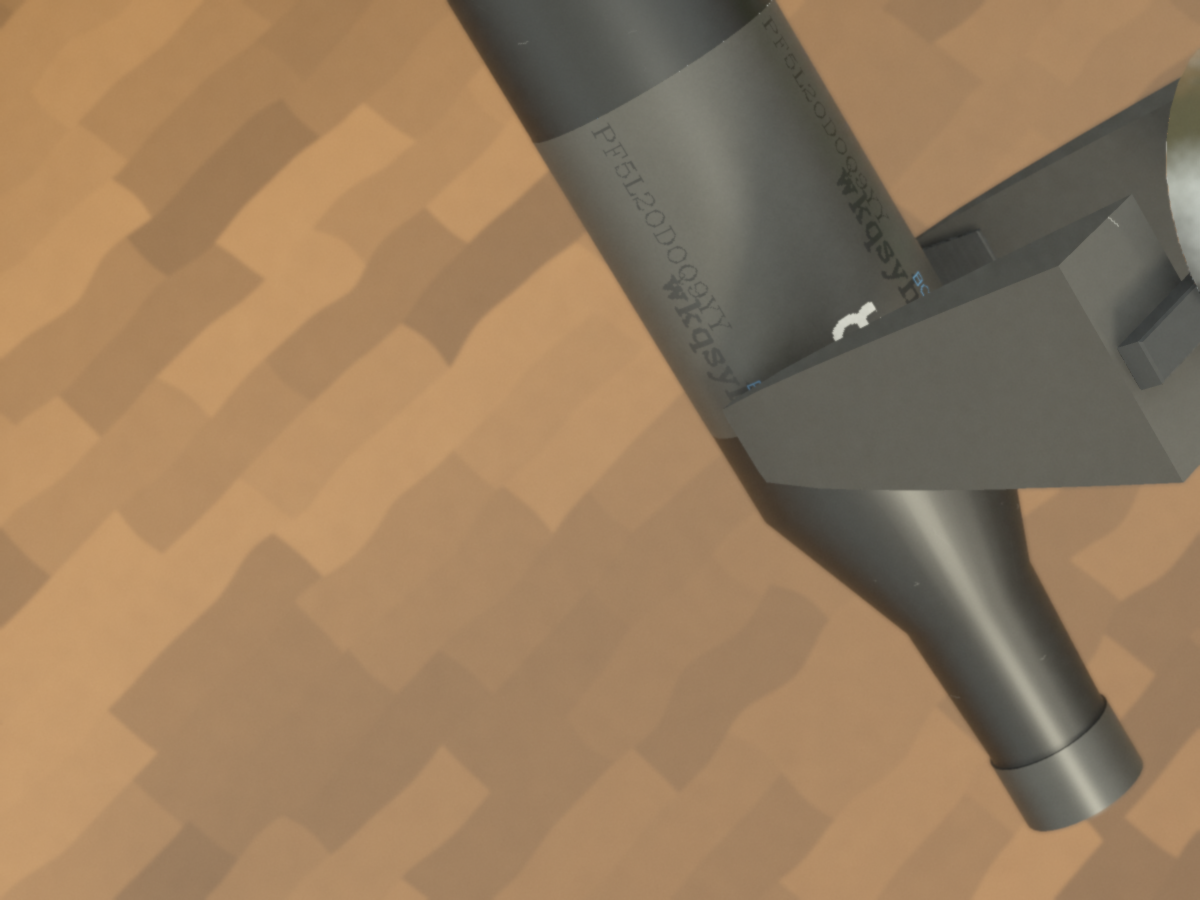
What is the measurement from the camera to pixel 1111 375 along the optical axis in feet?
1.88

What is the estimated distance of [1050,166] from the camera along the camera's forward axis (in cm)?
67.4

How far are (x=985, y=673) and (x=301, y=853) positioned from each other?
1142mm

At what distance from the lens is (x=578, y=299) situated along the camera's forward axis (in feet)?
6.29

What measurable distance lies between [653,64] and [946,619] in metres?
0.14

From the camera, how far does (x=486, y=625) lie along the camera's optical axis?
1.85 metres

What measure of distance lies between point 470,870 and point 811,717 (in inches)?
8.39

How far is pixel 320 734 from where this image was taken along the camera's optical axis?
1.82m

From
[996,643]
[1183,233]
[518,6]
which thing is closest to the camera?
[1183,233]

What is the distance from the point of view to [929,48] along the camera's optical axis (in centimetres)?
197.7

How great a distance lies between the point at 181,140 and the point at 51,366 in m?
0.16

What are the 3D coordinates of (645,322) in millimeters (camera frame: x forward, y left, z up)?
(689, -10, 27)

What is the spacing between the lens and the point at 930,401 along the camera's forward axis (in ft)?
2.02

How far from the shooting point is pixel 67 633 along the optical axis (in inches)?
72.59

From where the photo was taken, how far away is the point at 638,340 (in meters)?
1.91

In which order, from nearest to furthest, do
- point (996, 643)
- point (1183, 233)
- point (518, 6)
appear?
point (1183, 233), point (518, 6), point (996, 643)

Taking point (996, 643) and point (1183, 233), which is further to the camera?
point (996, 643)

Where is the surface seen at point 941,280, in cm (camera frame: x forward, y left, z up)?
(70.9, -7.6, 3.7)

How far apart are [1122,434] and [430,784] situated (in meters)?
1.26

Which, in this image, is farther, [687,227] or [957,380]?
[687,227]

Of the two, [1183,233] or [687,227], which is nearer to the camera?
[1183,233]

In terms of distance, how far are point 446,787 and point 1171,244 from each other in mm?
1190

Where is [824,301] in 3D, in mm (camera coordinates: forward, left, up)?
(667, -47, 31)
